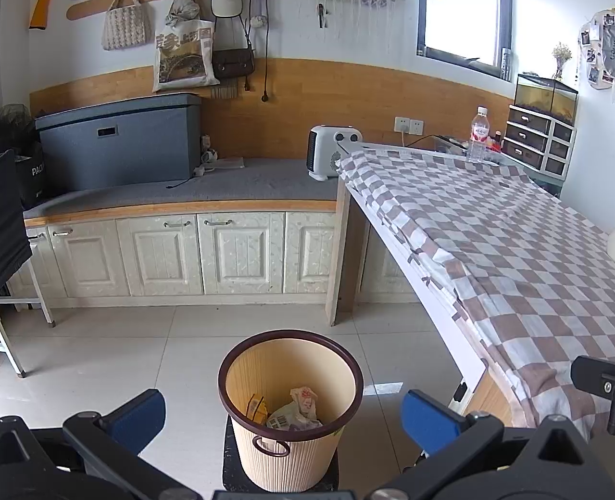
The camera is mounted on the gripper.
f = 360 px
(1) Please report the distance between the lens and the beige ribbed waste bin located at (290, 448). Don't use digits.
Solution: forty-nine centimetres
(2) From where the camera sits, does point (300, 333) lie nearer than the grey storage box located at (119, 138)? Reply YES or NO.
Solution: YES
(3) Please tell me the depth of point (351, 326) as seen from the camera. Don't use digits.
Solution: one hundred forty-nine centimetres
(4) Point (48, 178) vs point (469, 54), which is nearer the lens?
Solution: point (48, 178)
